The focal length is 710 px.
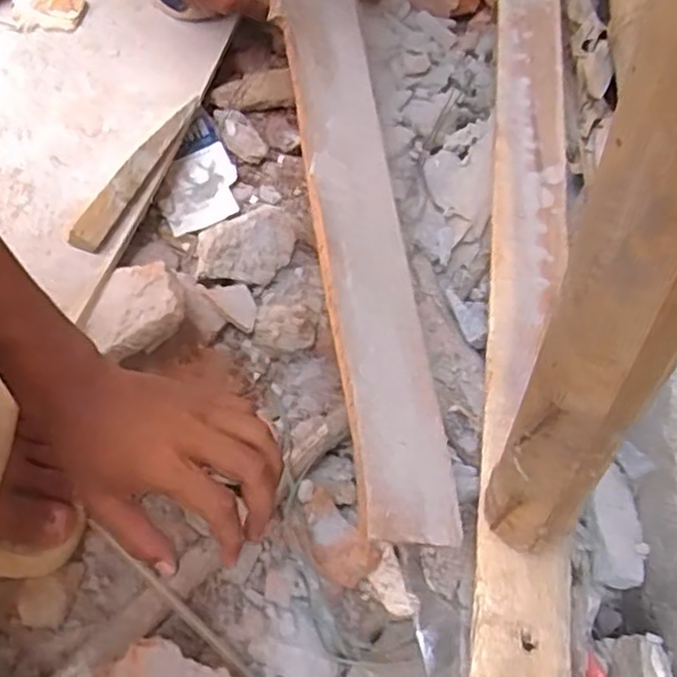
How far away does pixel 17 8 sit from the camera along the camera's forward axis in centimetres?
69.8

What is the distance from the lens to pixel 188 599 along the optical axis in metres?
0.506

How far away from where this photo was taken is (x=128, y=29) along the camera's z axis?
70.9cm

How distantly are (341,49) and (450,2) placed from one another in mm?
224

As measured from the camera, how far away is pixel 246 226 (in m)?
0.629

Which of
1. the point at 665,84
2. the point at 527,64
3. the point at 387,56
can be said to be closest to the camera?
the point at 665,84

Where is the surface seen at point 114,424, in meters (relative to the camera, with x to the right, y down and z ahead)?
(-0.122, 0.047, 0.390)

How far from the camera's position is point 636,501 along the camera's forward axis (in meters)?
0.536

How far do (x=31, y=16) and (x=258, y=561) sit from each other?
0.569 metres

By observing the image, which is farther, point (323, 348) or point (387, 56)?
point (387, 56)

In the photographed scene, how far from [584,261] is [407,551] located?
0.336 metres

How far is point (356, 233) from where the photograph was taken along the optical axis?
525mm

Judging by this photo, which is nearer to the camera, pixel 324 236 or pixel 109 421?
pixel 109 421

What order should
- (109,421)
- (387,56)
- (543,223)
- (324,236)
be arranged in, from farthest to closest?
(387,56), (543,223), (324,236), (109,421)

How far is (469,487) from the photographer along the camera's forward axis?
532mm

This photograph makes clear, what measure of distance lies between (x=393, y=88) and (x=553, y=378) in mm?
508

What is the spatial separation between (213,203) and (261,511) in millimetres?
352

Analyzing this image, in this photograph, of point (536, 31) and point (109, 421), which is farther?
point (536, 31)

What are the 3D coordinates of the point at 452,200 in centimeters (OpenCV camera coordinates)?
(10.5, -12.7, 65.3)

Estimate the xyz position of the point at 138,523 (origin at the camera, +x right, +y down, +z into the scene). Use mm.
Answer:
(-112, 103, 402)

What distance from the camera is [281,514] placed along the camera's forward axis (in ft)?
1.781

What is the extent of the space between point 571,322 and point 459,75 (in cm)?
55.0

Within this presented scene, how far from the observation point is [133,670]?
0.432 metres
